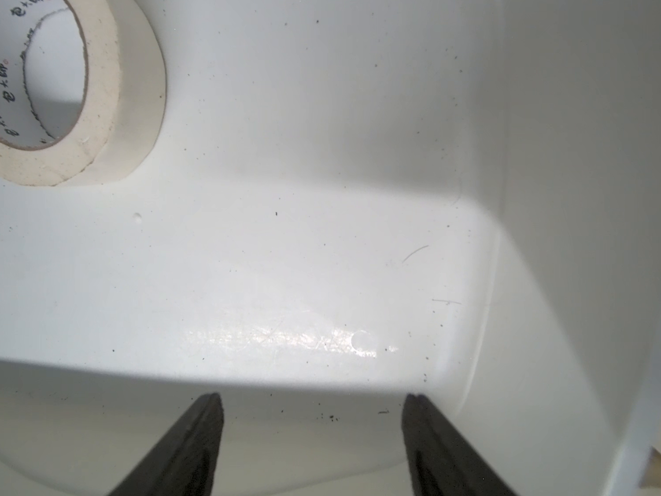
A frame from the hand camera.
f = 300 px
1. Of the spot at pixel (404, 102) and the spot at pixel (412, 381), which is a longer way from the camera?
The spot at pixel (412, 381)
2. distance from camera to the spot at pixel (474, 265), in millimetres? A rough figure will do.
178 millimetres
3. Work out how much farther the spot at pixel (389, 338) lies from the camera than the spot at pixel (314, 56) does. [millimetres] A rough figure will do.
30 millimetres
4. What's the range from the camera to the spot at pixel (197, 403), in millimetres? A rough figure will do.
87 millimetres
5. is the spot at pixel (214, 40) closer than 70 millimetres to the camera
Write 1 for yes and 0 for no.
0
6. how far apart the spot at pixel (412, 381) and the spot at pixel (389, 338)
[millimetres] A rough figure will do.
31 millimetres
